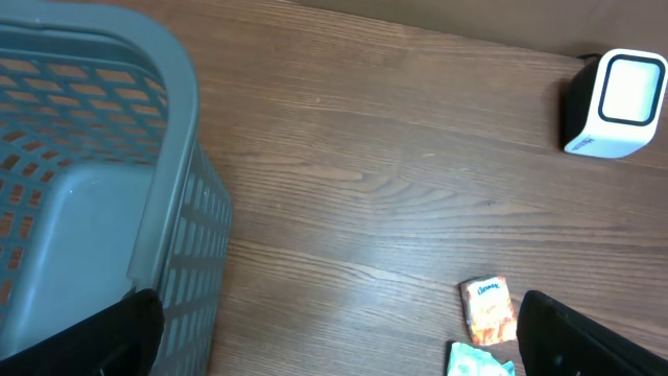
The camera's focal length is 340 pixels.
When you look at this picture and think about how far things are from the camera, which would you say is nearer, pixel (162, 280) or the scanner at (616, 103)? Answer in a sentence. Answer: When pixel (162, 280) and the scanner at (616, 103) are compared by distance to the camera, the closer is pixel (162, 280).
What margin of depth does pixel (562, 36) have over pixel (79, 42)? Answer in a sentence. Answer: The depth of pixel (562, 36) minus the depth of pixel (79, 42) comes out to 11.4 inches.
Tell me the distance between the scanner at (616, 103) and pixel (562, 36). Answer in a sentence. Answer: Measured in 3D, the distance from the scanner at (616, 103) to pixel (562, 36) is 5.4 inches.
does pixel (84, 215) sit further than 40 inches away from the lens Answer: no
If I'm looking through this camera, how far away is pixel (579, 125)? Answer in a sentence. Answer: The photo places pixel (579, 125) at a depth of 17.7 inches.
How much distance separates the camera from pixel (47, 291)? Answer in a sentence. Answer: From the viewpoint of this photo, pixel (47, 291) is 16.4 inches away.
